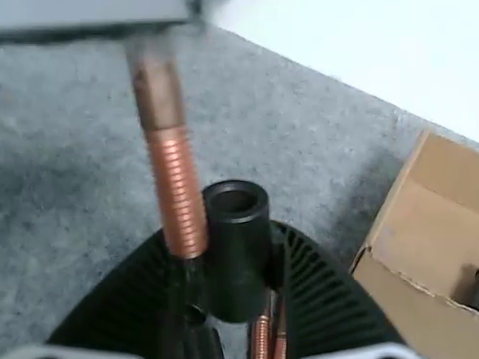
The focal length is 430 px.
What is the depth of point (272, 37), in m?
0.52
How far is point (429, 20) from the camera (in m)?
0.42
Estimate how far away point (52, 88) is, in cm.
36.8
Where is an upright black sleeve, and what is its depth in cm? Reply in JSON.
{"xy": [233, 233], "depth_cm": 10.6}
